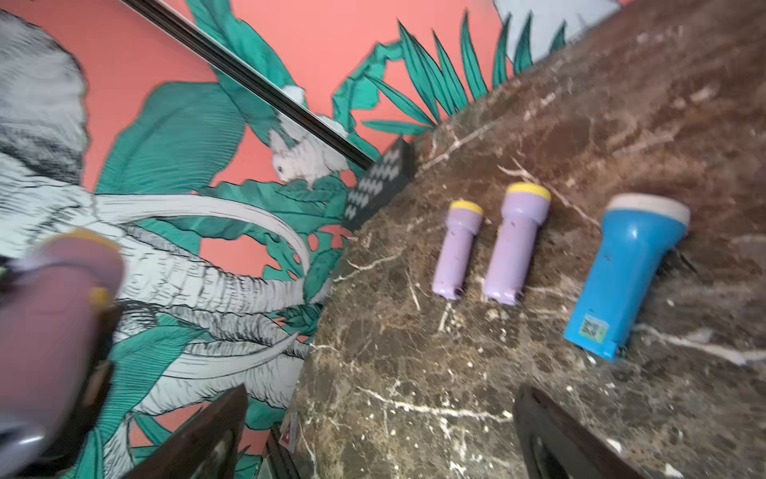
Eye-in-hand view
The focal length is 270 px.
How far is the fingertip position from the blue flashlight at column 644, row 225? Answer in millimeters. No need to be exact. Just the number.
226

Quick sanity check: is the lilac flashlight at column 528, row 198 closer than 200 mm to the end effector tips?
no

